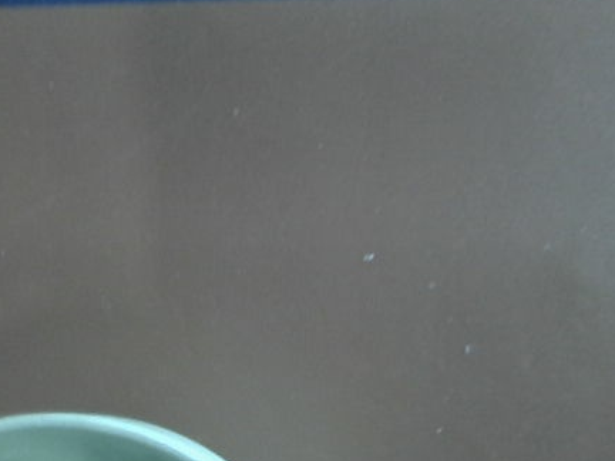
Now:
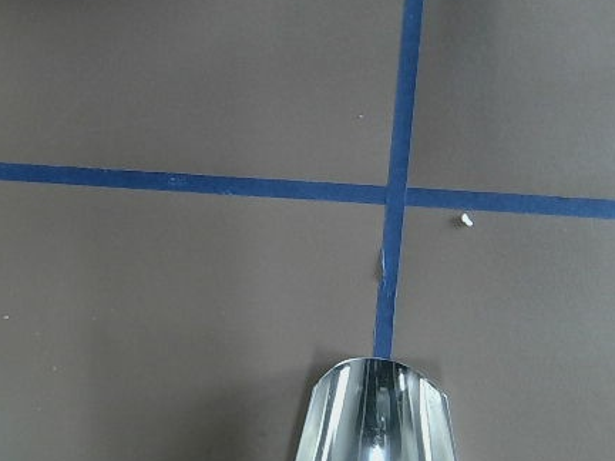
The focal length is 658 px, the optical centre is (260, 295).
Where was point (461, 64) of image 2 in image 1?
out of view
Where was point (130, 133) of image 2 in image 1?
out of view
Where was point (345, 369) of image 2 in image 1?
out of view
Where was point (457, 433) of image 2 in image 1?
out of view
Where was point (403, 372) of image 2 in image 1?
out of view
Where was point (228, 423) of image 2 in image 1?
out of view
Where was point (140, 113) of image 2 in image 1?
out of view
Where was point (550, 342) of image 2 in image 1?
out of view
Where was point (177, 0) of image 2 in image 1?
out of view
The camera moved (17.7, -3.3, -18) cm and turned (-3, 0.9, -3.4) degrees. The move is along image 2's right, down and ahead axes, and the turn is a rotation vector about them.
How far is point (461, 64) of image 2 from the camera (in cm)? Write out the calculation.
Same point in image 1: out of view, so can't triangulate
Depth ≈ 34.9 cm
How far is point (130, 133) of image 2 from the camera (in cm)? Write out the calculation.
Same point in image 1: out of view, so can't triangulate
Depth ≈ 36.5 cm
